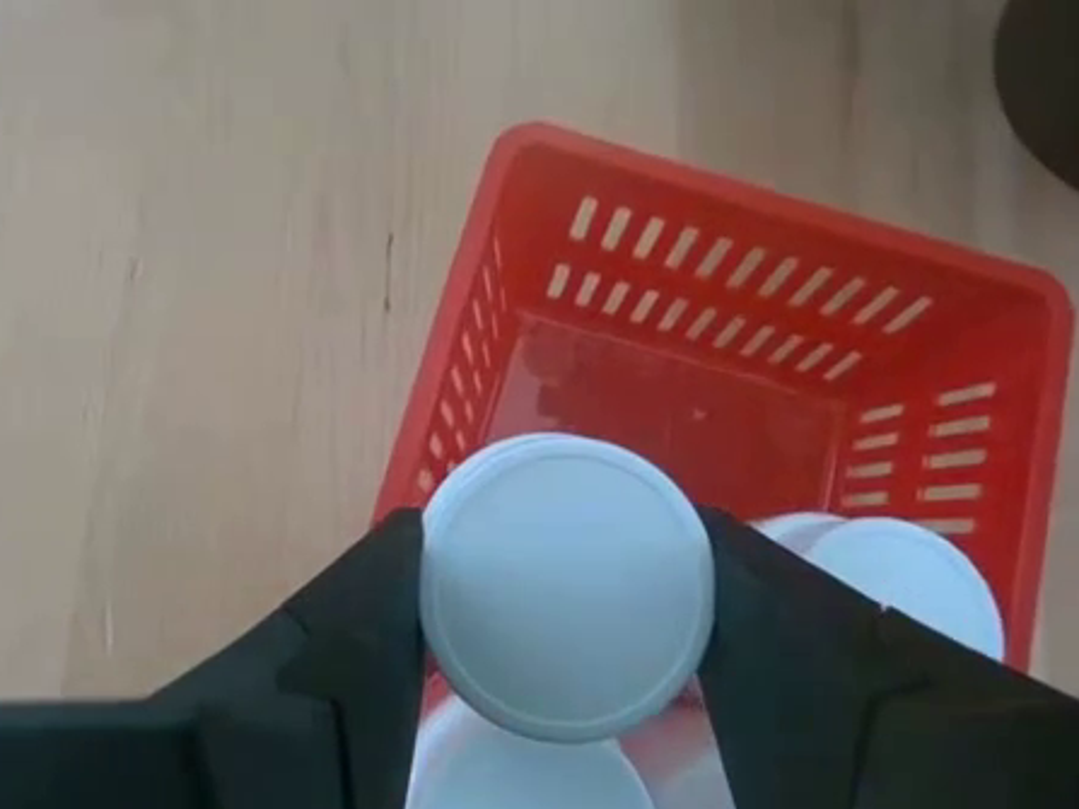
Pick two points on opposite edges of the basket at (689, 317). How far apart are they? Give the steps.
True span ~ 11.1 cm
Edge pixels: (437, 313), (1052, 461)
Span in pixels = sqrt((1052 - 437)**2 + (461 - 313)**2) = 633 px
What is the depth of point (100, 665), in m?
0.18
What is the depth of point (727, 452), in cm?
19.2
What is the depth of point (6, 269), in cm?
19.3
